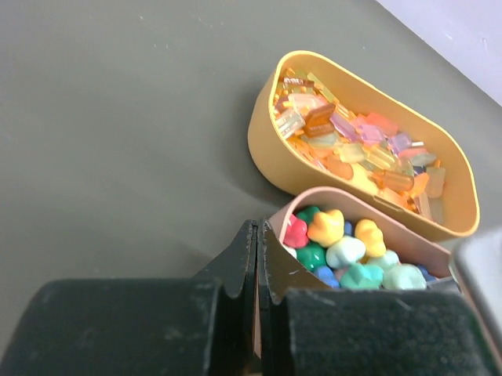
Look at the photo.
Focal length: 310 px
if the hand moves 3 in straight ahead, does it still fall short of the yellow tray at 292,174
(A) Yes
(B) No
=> B
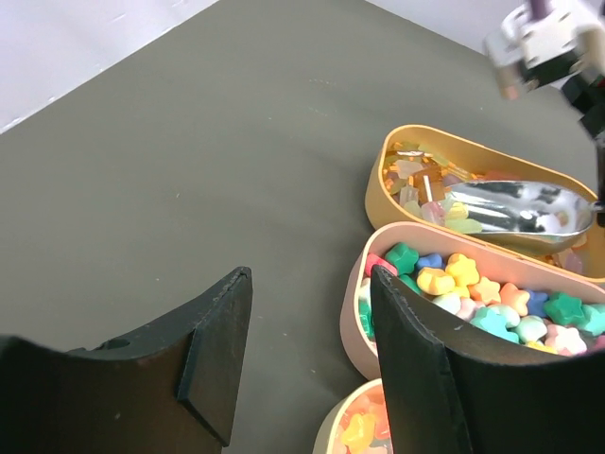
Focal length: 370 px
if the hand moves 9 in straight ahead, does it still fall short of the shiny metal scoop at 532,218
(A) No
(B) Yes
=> A
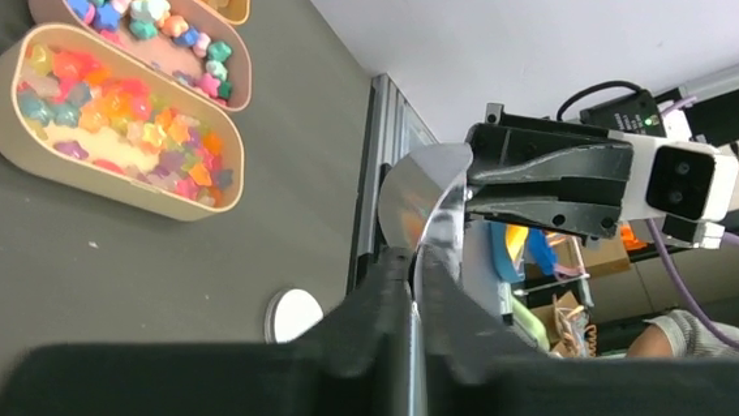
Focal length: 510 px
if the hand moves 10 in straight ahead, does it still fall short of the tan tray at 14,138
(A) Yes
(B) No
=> B
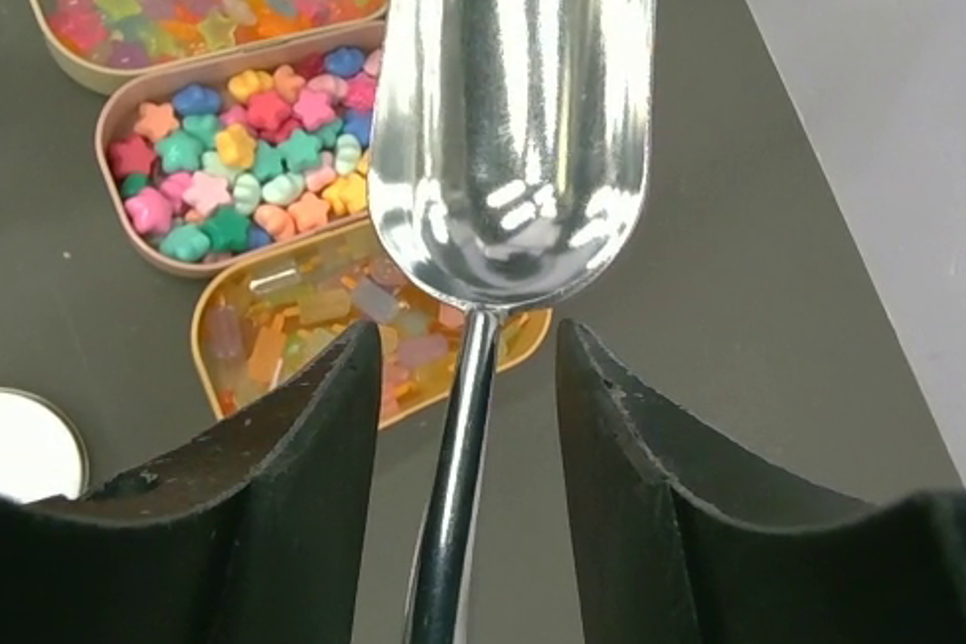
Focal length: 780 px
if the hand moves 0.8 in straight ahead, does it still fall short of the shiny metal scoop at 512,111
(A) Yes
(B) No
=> A
